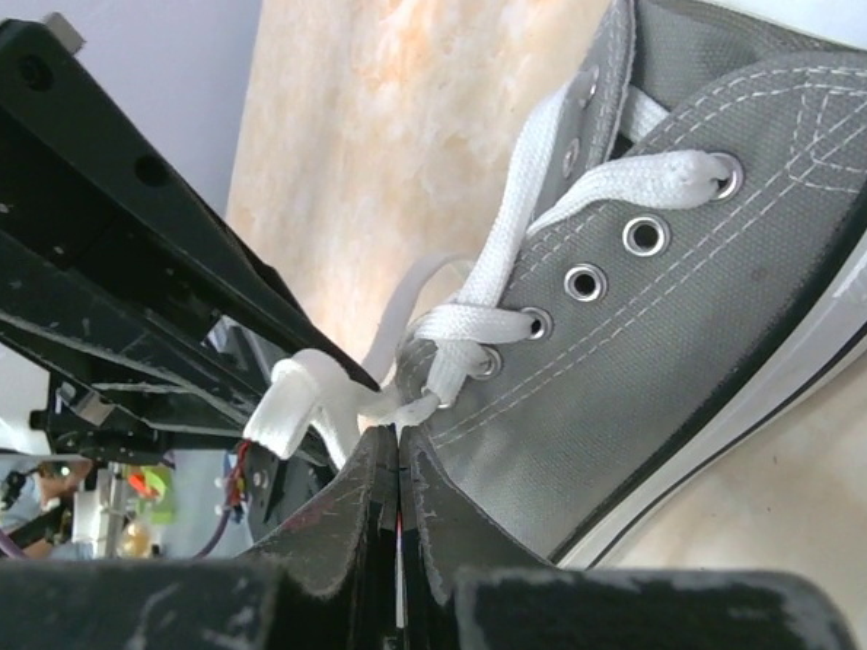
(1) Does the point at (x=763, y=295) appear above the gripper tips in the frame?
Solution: yes
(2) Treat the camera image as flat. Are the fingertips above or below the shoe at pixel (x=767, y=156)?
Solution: below
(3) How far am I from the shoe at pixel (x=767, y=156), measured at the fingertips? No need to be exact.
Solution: 95 mm
